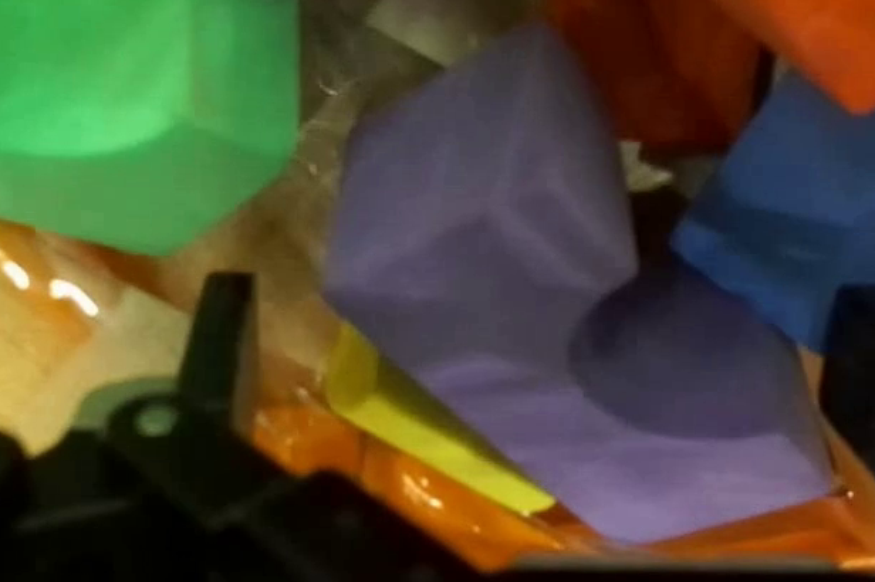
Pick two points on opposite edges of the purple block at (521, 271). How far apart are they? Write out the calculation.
Physical span ≈ 7.7 cm
Endpoints: (395, 106), (713, 524)
Span in the image = sqrt((713 - 395)^2 + (524 - 106)^2) = 525 px
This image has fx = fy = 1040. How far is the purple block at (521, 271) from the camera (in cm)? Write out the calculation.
Depth = focal length * physical span / span in the image = 1040 * 7.7 / 525 = 15.3 cm
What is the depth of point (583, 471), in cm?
14.9
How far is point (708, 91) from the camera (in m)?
0.14
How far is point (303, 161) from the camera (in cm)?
17.1
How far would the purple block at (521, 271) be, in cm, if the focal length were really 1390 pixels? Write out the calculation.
Depth = focal length * physical span / span in the image = 1390 * 7.7 / 525 = 20.4 cm
